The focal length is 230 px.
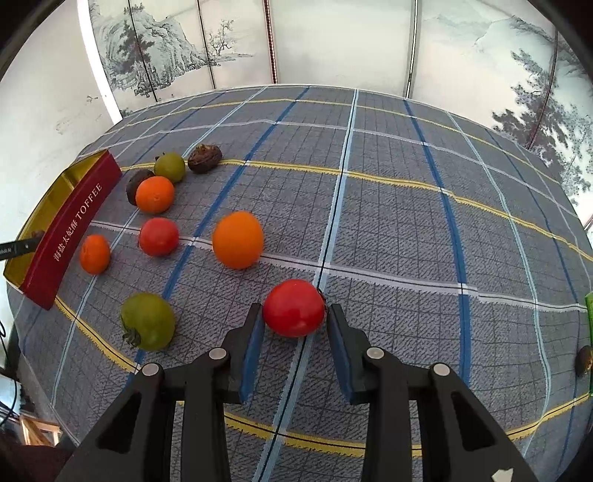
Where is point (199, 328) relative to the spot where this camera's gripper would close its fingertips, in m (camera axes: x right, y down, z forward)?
(-0.062, 0.013, 0.003)

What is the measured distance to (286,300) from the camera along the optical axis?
0.354 ft

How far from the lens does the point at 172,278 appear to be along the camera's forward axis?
0.153 meters

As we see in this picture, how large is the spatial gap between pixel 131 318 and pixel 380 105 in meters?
0.456

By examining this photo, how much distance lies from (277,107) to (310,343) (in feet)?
1.191

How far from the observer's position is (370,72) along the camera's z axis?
0.570 metres

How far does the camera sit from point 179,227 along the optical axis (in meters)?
0.183

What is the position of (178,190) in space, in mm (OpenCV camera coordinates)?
(-124, -65, 215)

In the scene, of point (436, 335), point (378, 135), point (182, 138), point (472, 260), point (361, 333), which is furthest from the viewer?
point (182, 138)

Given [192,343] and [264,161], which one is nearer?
[192,343]

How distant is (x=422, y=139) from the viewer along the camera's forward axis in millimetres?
254

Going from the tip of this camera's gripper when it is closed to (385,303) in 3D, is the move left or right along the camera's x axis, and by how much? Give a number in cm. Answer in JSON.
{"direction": "right", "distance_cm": 5.6}

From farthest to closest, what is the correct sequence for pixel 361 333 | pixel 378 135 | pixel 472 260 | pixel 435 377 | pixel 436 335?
pixel 378 135
pixel 472 260
pixel 436 335
pixel 361 333
pixel 435 377

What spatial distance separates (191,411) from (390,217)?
182mm

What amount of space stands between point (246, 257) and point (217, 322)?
0.046 m

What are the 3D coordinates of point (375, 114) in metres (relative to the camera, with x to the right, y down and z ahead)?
(0.131, -0.222, 0.302)

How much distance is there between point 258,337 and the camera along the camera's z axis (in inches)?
3.80

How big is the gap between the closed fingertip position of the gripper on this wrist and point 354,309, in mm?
36

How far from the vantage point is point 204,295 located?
0.476ft

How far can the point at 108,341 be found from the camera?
0.123m

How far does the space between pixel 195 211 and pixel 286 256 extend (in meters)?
0.099

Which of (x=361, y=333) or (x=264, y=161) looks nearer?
(x=361, y=333)

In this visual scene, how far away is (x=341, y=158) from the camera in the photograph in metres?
0.225

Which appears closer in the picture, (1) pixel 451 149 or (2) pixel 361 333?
(2) pixel 361 333

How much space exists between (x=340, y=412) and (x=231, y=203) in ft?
0.592

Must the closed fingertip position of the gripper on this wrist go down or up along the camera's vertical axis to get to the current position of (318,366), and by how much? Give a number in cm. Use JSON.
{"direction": "down", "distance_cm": 2.8}

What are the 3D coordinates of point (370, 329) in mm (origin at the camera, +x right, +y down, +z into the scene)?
(45, 47, 126)
